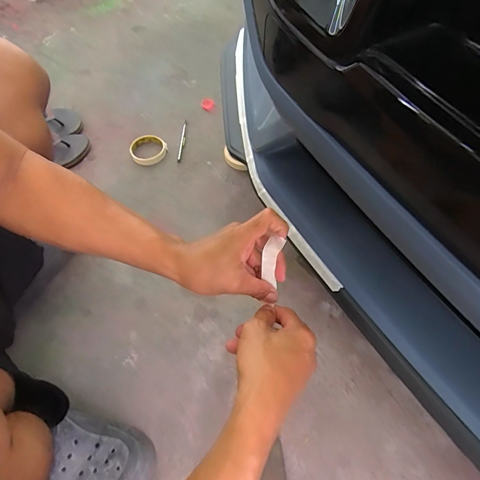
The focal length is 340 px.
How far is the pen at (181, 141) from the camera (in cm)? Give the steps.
Edge pixels: (186, 120), (178, 163)
Real span across the line of sight ≈ 11.0 cm
Span in pixels = √((186 − 178)² + (163 − 120)²) = 44 px
Depth = focal length × real span ÷ span in pixels = 340 × 11.0 ÷ 44 = 85.0 cm
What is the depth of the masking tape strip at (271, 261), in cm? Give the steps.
Edge pixels: (277, 235), (267, 282)
Real span across the line of sight ≈ 5.5 cm
Span in pixels = √((277 − 267)² + (282 − 235)²) = 48 px
Depth = focal length × real span ÷ span in pixels = 340 × 5.5 ÷ 48 = 39.0 cm
